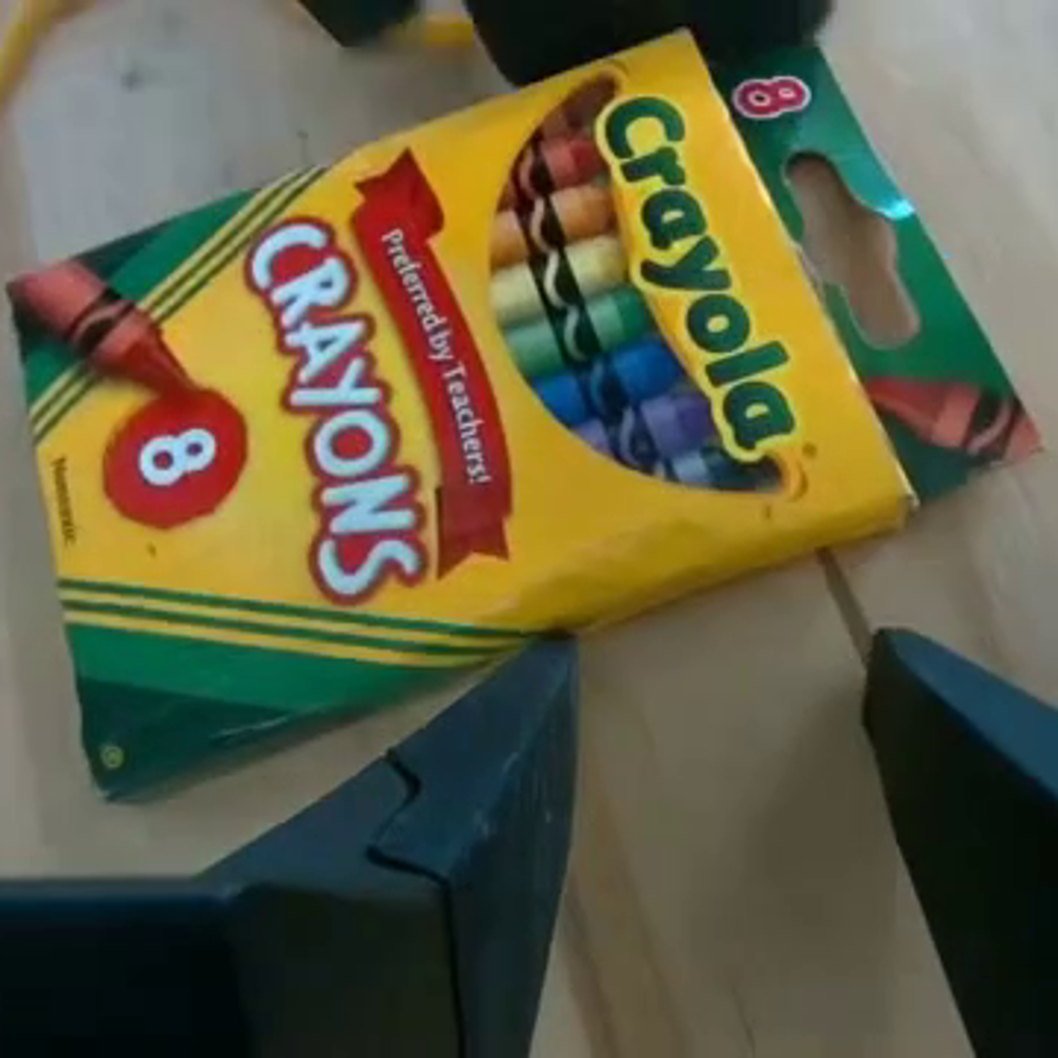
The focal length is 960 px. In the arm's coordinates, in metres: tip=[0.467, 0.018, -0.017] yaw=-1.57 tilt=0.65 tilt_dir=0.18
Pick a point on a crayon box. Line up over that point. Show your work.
Crayon box: at (489, 386)
Going straight down, the gripper lands at: (747, 686)
Offset right in the picture ≈ -0.026 m
Offset up in the picture ≈ 0.029 m
Picture right, in the arm's axes = (cos(yaw), sin(yaw)) = (cos(-1.57), sin(-1.57)) = (0.001, -1.000)
Picture up, in the arm's axes = (-sin(yaw), cos(yaw)) = (1.000, 0.001)
Move = offset right × picture right + offset up × picture up = -0.026 × (0.001, -1.000) + 0.029 × (1.000, 0.001) = (0.029, 0.026) m
Goal = tip + move = (0.467, 0.018) + (0.029, 0.026) = (0.496, 0.044) m
Distance to move = √(0.029² + 0.026²) = 0.039 m
Lined up already (within 0.02 m)? 0.039 ≥ 0.02, so no
